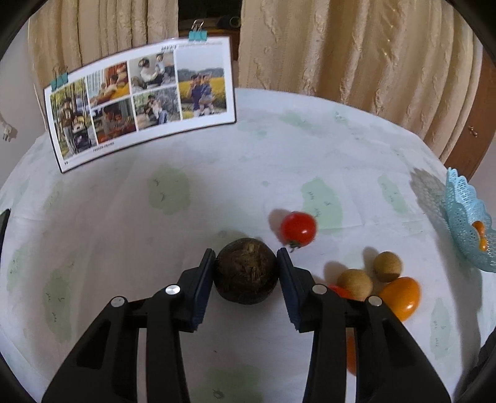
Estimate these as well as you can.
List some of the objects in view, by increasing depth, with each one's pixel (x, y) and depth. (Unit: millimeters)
orange cherry tomato: [342, 292], 103 mm
light brown round ball: [357, 282], 109 mm
light brown round ball: [387, 267], 120 mm
red cherry tomato: [298, 229], 136 mm

